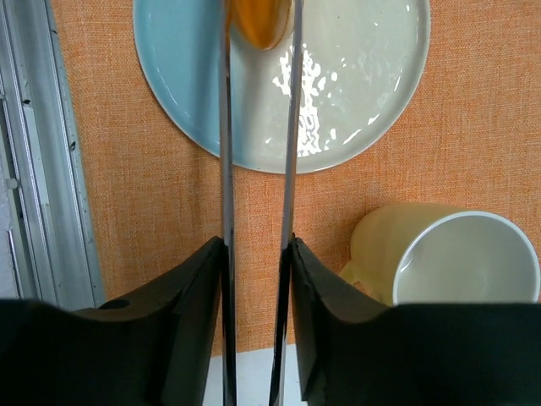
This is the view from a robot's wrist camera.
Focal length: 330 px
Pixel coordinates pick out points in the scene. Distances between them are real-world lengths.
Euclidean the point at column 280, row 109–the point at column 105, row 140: 5.1 inches.
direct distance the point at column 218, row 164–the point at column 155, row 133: 2.0 inches.
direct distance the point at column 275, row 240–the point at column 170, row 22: 6.9 inches.
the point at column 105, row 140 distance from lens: 9.3 inches.
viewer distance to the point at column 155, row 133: 9.5 inches.
